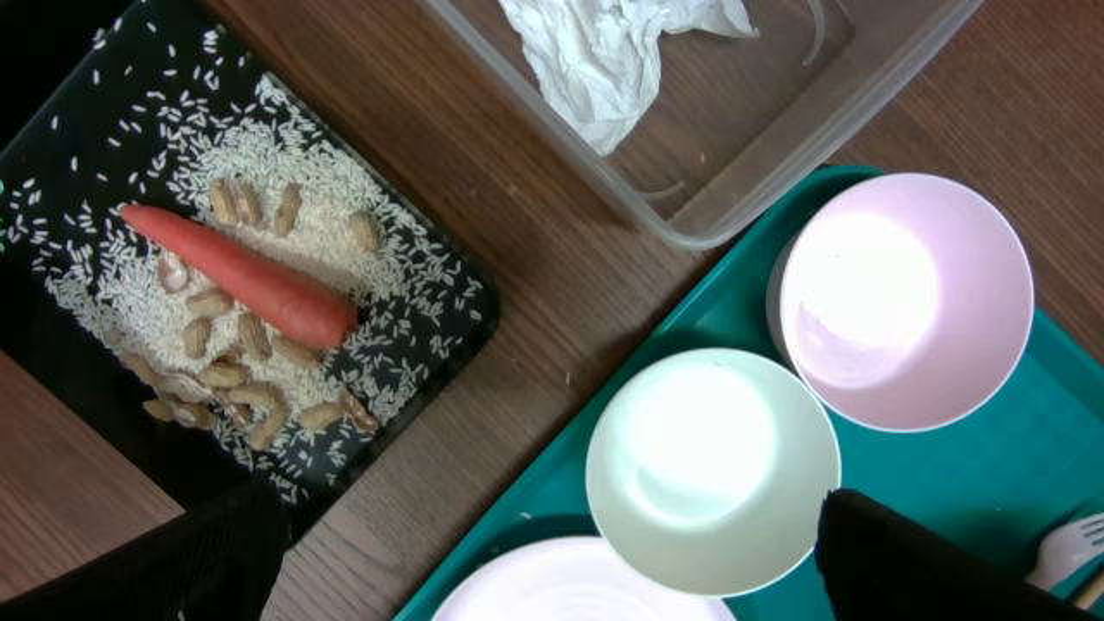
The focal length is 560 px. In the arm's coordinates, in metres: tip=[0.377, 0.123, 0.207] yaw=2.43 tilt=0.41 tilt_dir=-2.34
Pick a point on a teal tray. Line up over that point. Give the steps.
Teal tray: at (991, 476)
Where the gripper would land: (541, 355)
Offset right in the picture: about 0.250 m
Offset up in the picture: about -0.066 m
Picture right, in the arm's axes = (cos(yaw), sin(yaw)) = (cos(2.43), sin(2.43)) = (-0.757, 0.653)
Picture up, in the arm's axes = (-sin(yaw), cos(yaw)) = (-0.653, -0.757)
Move = offset right * picture right + offset up * picture up = 0.250 * (-0.757, 0.653) + (-0.066) * (-0.653, -0.757) = (-0.146, 0.213) m
New position = tip + move = (0.377, 0.123) + (-0.146, 0.213) = (0.231, 0.336) m
Length of the move = sqrt((-0.146)^2 + 0.213^2) = 0.258 m
Lined up before the move (within 0.02 m)? 0.258 >= 0.02, so no
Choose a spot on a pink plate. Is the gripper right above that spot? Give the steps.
Pink plate: at (561, 580)
Where the gripper would land: (541, 355)
Offset right in the picture: about 0.012 m
Offset up in the picture: about -0.123 m
Picture right, in the arm's axes = (cos(yaw), sin(yaw)) = (cos(2.43), sin(2.43)) = (-0.757, 0.653)
Picture up, in the arm's axes = (-sin(yaw), cos(yaw)) = (-0.653, -0.757)
Move = offset right * picture right + offset up * picture up = 0.012 * (-0.757, 0.653) + (-0.123) * (-0.653, -0.757) = (0.071, 0.101) m
New position = tip + move = (0.377, 0.123) + (0.071, 0.101) = (0.448, 0.224) m
Length of the move = sqrt(0.071^2 + 0.101^2) = 0.123 m
Lined up (within 0.02 m)? 0.123 >= 0.02, so no
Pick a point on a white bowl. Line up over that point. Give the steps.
White bowl: at (715, 447)
Where the gripper would land: (541, 355)
Offset right in the picture: about 0.092 m
Offset up in the picture: about -0.047 m
Picture right, in the arm's axes = (cos(yaw), sin(yaw)) = (cos(2.43), sin(2.43)) = (-0.757, 0.653)
Picture up, in the arm's axes = (-sin(yaw), cos(yaw)) = (-0.653, -0.757)
Move = offset right * picture right + offset up * picture up = 0.092 * (-0.757, 0.653) + (-0.047) * (-0.653, -0.757) = (-0.039, 0.096) m
New position = tip + move = (0.377, 0.123) + (-0.039, 0.096) = (0.338, 0.219) m
Length of the move = sqrt((-0.039)^2 + 0.096^2) = 0.104 m
Lined up before the move (within 0.02 m)? 0.104 >= 0.02, so no
